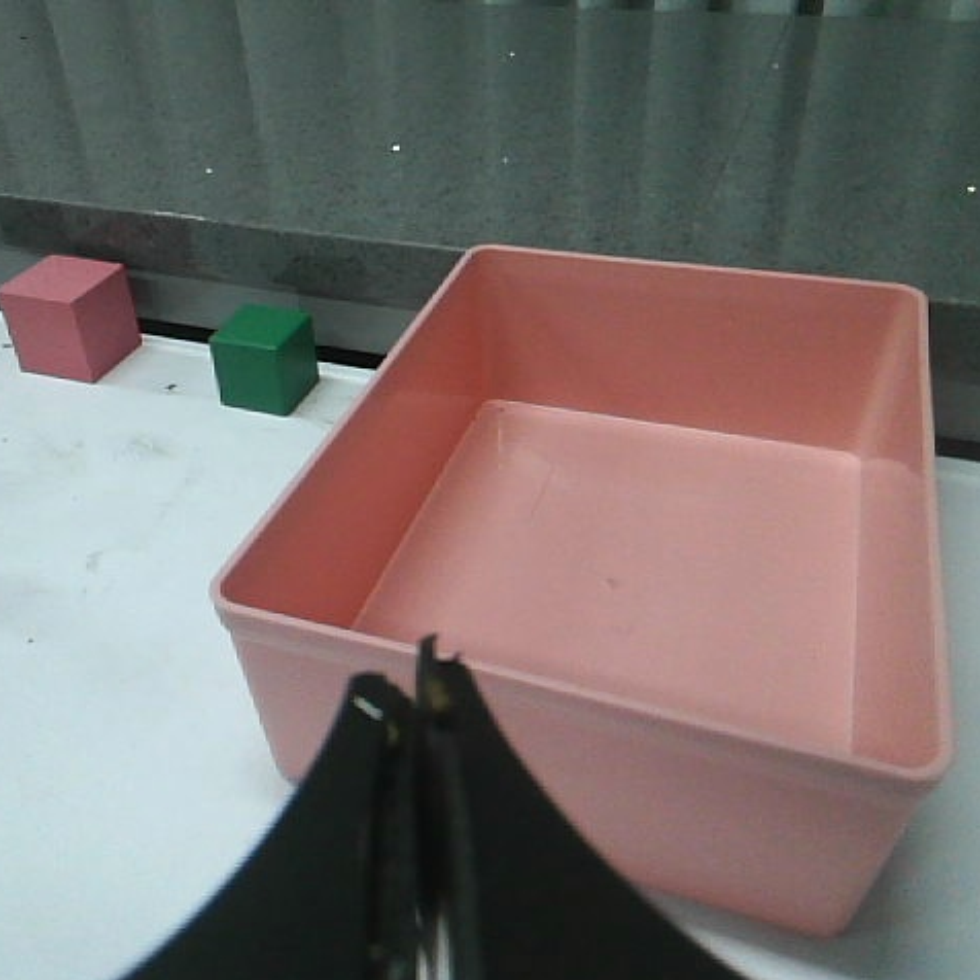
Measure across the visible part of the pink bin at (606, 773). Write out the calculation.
Real size ≈ 24.0 cm
Opposite edges: (319, 449), (946, 637)
Apparent size = sqrt((946 - 319)^2 + (637 - 449)^2) = 655 px
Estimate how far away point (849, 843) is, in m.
0.311
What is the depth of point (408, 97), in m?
0.822
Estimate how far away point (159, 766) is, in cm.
42.9
